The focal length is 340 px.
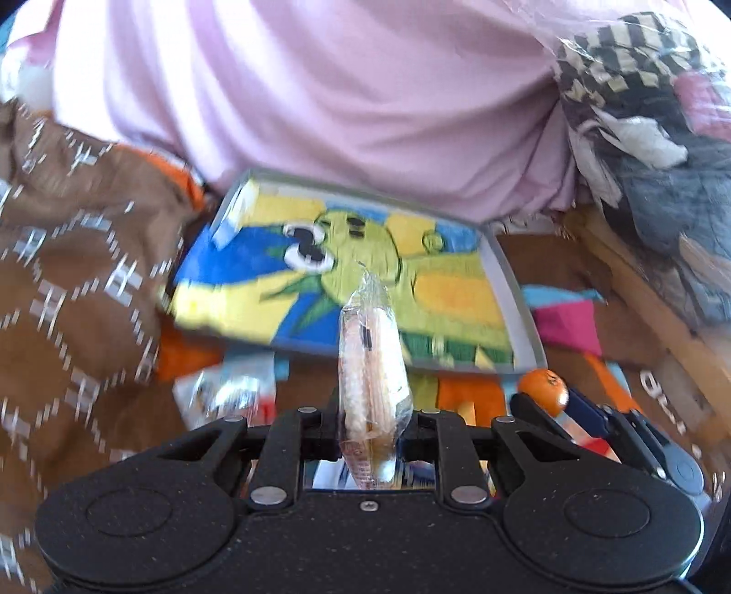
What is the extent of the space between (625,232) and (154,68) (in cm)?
69.0

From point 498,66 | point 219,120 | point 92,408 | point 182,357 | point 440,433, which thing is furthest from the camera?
point 498,66

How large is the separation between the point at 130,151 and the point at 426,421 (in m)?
0.358

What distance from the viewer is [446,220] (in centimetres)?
46.7

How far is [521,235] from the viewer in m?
0.474

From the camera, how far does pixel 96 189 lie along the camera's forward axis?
215mm

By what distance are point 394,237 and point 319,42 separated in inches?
11.06

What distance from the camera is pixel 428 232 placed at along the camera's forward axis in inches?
17.95

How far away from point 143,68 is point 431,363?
1.525ft

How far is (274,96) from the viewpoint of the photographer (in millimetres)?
342

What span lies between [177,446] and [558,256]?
49.4 centimetres

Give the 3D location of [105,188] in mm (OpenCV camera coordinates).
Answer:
(-238, -115, 224)

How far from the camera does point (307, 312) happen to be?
1.064 feet

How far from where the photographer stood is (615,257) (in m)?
0.508

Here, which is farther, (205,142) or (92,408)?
(205,142)

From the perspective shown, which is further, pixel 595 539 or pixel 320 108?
pixel 320 108

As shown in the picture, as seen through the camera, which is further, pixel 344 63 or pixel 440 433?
pixel 344 63

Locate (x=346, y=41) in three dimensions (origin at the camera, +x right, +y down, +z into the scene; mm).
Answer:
(-30, -350, 333)

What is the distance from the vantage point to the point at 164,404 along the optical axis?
0.237 metres

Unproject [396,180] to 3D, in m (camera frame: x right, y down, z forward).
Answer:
(0.037, -0.185, 0.444)

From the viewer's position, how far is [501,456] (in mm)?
82

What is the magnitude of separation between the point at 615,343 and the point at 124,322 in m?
0.536

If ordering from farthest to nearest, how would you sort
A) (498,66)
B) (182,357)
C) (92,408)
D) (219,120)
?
(498,66) > (219,120) > (182,357) > (92,408)
